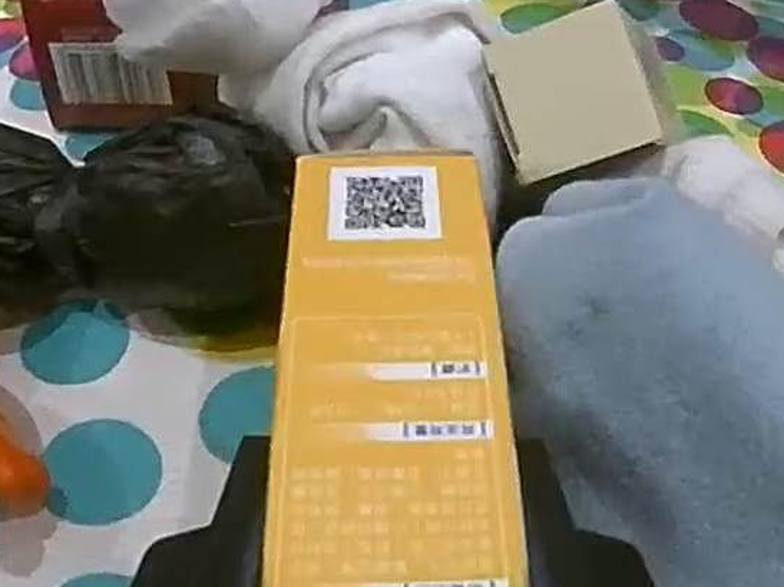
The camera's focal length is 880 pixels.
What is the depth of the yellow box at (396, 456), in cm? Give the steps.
True span ≈ 2.9 cm
Edges: (269, 466), (516, 447)
Span in pixels = √((516 − 269)² + (466 − 447)²) = 248 px
Distance from the camera = focal length × true span ÷ span in pixels = 880 × 2.9 ÷ 248 = 10.3 cm
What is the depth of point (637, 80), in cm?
15.7
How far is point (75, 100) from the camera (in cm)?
22.4
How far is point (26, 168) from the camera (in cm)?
17.9
